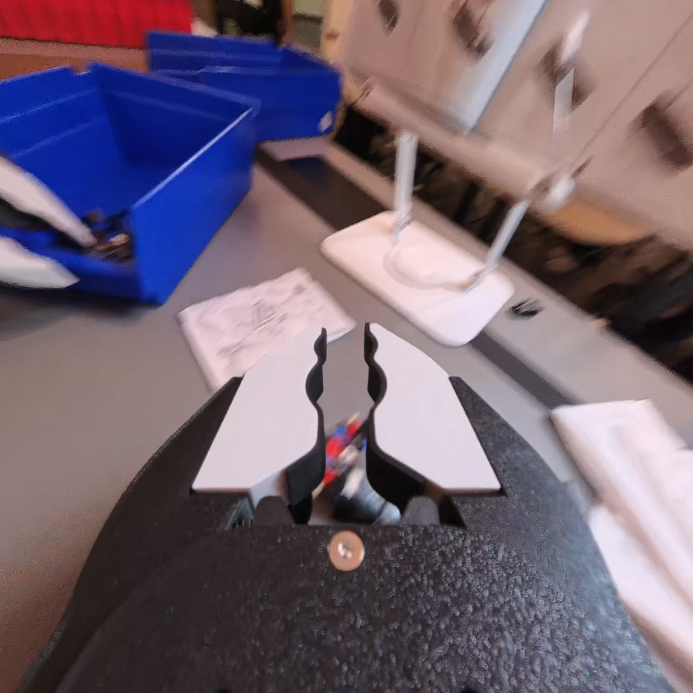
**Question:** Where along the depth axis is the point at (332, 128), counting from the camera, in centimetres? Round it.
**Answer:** 62 centimetres

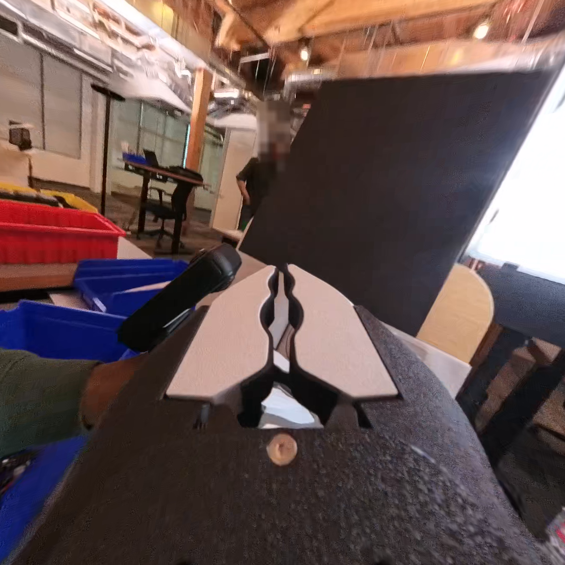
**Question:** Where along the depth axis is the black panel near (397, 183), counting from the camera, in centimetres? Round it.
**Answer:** 29 centimetres

